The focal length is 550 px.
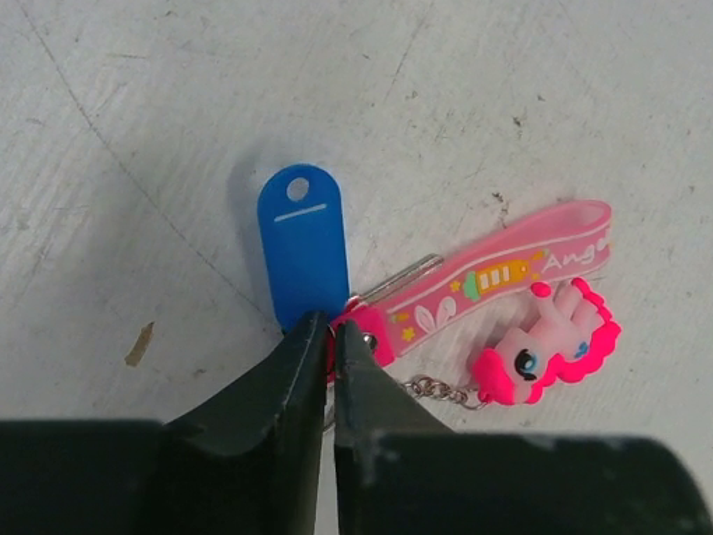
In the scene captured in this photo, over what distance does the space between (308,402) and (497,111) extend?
11.2cm

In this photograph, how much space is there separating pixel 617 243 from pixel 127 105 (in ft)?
0.522

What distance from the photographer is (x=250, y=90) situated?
0.459 ft

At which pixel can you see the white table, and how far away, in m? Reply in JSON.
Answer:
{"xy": [73, 78], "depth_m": 0.126}

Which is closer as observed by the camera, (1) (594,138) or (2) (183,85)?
(2) (183,85)

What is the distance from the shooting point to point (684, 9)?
185 millimetres

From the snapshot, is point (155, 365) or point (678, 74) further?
point (678, 74)

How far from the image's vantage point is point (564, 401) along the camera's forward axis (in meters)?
0.191

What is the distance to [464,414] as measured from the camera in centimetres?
17.7

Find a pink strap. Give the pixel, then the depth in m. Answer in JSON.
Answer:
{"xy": [499, 274], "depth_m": 0.165}

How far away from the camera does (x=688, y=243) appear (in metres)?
0.201

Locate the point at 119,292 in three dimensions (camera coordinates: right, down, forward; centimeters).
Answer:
(-5.9, 0.6, 13.6)

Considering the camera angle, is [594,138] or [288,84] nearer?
[288,84]

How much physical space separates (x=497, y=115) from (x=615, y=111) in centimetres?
4.6

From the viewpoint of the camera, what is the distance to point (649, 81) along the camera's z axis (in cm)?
18.4

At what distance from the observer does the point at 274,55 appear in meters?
0.141

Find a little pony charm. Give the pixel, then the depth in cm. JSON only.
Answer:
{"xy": [548, 341], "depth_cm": 17.1}

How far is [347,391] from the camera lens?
92 mm

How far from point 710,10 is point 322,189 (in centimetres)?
15.5

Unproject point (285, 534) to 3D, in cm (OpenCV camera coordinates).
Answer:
(-0.9, 3.4, 7.0)
